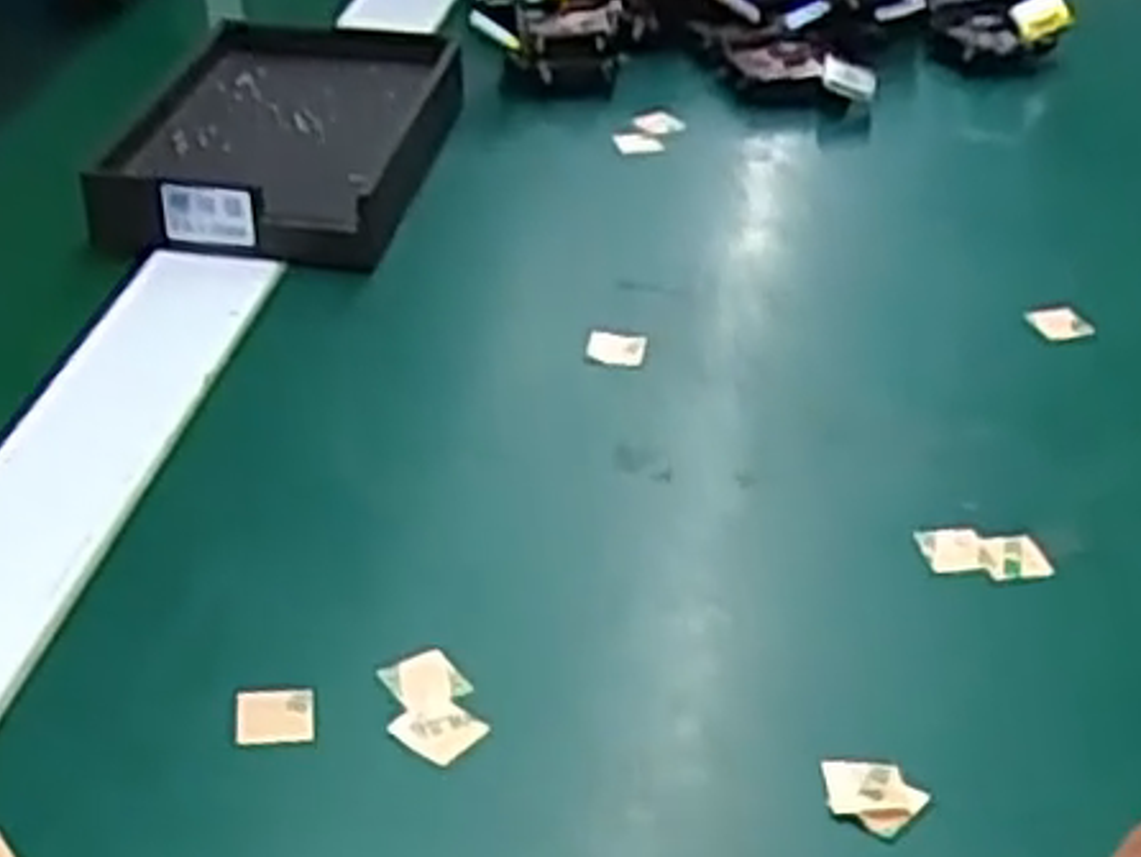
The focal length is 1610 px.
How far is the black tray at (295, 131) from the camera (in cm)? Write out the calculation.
Edges: (83, 172), (418, 190)
Real span: about 11.1 cm
Span in pixels = sqrt((418 - 83)^2 + (190 - 172)^2) = 335 px
Depth = focal length * real span / span in pixels = 1610 * 11.1 / 335 = 53.3 cm
